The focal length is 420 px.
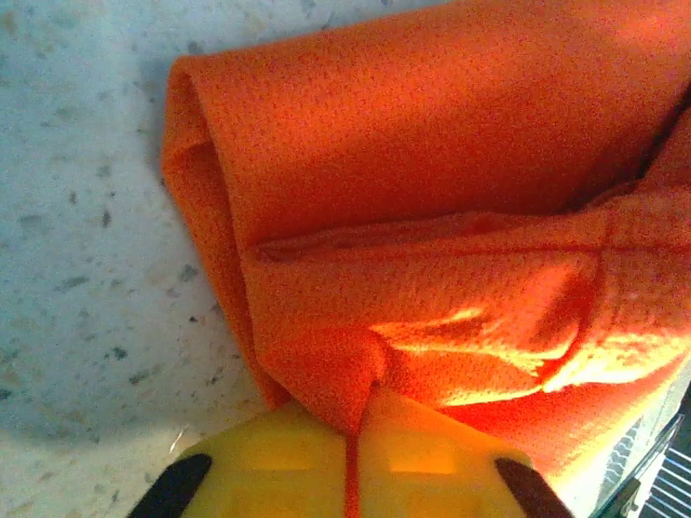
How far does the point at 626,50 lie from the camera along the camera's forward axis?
9.7cm

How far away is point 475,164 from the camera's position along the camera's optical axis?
86 mm

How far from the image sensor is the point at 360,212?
78 mm

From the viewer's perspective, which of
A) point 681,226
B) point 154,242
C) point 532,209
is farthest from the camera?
point 532,209

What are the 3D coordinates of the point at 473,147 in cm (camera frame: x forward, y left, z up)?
(8.4, -2.6, 2.2)

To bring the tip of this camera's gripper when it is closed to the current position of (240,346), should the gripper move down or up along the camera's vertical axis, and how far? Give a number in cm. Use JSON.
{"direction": "up", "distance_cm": 1.8}

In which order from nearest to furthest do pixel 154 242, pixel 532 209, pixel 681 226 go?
pixel 154 242 < pixel 681 226 < pixel 532 209

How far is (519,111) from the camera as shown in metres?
0.09

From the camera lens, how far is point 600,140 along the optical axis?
103mm

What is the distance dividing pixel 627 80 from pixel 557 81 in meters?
0.03

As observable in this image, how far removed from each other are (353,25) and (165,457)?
82mm

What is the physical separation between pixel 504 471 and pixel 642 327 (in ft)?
0.16

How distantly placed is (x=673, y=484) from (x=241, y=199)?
882 mm

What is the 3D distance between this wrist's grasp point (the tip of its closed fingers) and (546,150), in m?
0.07

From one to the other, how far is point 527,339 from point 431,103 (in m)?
0.05

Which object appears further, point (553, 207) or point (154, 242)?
point (553, 207)

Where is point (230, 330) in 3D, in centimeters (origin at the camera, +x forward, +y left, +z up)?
(7.6, 2.1, -1.3)

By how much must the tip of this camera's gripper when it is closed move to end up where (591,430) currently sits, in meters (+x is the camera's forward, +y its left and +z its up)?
(0.024, -0.068, -0.014)

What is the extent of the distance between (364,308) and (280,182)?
0.083ft

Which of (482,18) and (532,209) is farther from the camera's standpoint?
(532,209)

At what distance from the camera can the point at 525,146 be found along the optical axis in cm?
9.1

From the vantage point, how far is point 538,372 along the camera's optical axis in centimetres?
9.5

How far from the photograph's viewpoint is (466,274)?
0.08 meters

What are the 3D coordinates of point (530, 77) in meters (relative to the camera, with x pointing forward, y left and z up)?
(0.083, -0.037, 0.036)

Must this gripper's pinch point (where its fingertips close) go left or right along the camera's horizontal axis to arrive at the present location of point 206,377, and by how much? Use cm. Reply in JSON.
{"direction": "left", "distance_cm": 2.6}

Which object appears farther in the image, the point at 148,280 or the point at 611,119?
the point at 611,119

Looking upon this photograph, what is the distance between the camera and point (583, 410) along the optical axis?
114 millimetres
